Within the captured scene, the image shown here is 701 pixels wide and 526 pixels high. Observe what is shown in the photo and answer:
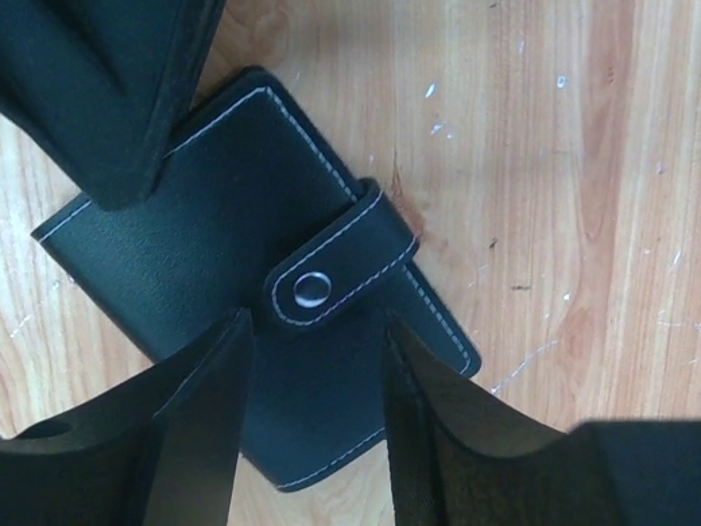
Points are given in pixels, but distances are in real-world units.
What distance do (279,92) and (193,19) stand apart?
0.148ft

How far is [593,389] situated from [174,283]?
14.9 cm

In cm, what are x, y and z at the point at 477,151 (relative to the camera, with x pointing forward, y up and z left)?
(17.3, 3.3, -3.8)

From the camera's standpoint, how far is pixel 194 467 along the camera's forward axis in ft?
0.29

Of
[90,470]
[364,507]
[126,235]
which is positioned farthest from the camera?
[364,507]

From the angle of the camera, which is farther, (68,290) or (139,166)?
(68,290)

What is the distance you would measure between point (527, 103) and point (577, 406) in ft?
0.35

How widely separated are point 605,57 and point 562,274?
0.07 m

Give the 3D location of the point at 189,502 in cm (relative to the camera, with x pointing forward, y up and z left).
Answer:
(8.6, -3.6, 2.4)

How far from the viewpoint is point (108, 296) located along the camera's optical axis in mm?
148

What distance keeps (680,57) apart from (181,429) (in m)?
0.18

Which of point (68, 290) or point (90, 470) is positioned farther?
point (68, 290)

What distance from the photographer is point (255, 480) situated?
0.19 metres

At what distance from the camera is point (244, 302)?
0.15 metres

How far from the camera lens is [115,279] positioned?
0.480 ft

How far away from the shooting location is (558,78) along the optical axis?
0.17 meters

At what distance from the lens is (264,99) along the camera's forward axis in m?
0.14

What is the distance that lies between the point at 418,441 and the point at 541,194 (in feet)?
0.40

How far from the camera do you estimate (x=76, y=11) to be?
95 millimetres

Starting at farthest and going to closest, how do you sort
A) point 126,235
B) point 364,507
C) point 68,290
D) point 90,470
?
point 364,507 → point 68,290 → point 126,235 → point 90,470

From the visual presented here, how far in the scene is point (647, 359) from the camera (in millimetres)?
207

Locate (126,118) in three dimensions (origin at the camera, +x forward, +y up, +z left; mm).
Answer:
(111, 28, 44)

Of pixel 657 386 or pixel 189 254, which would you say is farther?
pixel 657 386
